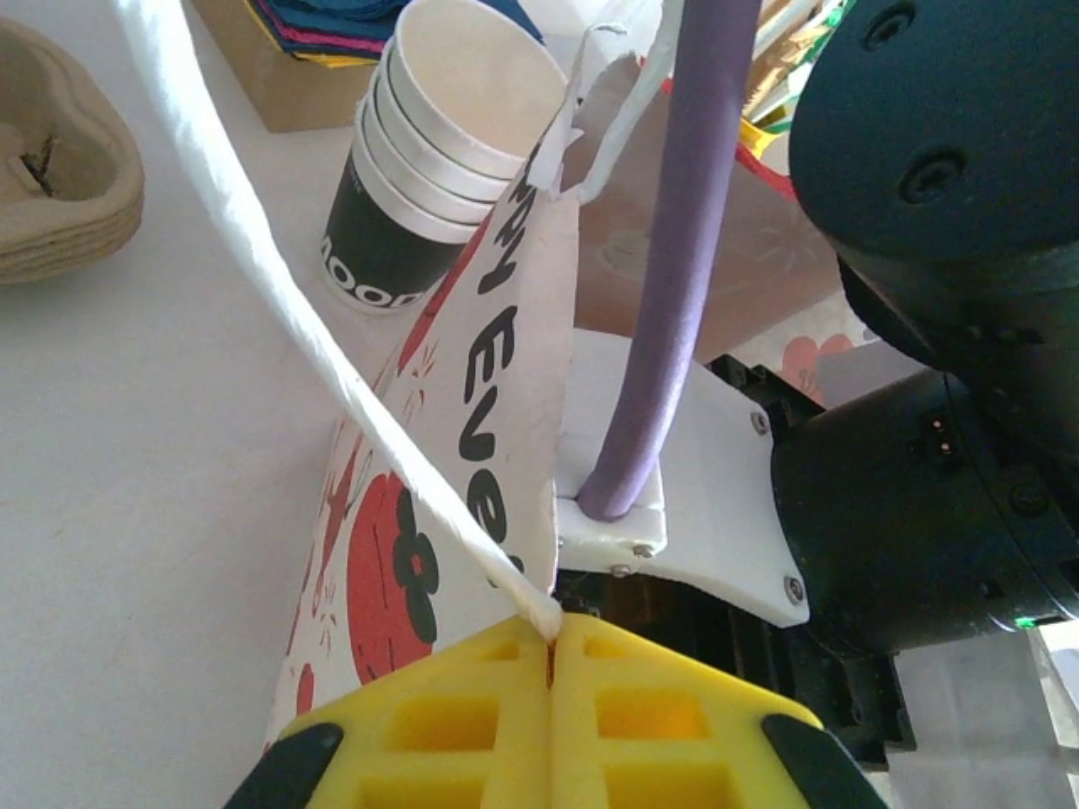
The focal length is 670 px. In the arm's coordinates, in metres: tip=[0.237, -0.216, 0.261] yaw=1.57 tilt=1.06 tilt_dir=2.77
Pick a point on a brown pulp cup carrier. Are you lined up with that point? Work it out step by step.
Brown pulp cup carrier: pixel (69, 155)
Going straight down, the gripper lands at: (232, 727)
Offset right in the picture ≈ -0.119 m
Offset up in the picture ≈ 0.214 m
Picture right, in the arm's axes = (cos(yaw), sin(yaw)) = (cos(1.57), sin(1.57)) = (0.001, 1.000)
Picture up, in the arm's axes = (-sin(yaw), cos(yaw)) = (-1.000, 0.001)
Move = offset right × picture right + offset up × picture up = -0.119 × (0.001, 1.000) + 0.214 × (-1.000, 0.001) = (-0.214, -0.119) m
Goal = tip + move = (0.237, -0.216) + (-0.214, -0.119) = (0.023, -0.335) m
Length of the move = √((-0.214)² + (-0.119)²) = 0.245 m
Lined up (within 0.02 m)? 0.245 ≥ 0.02, so no
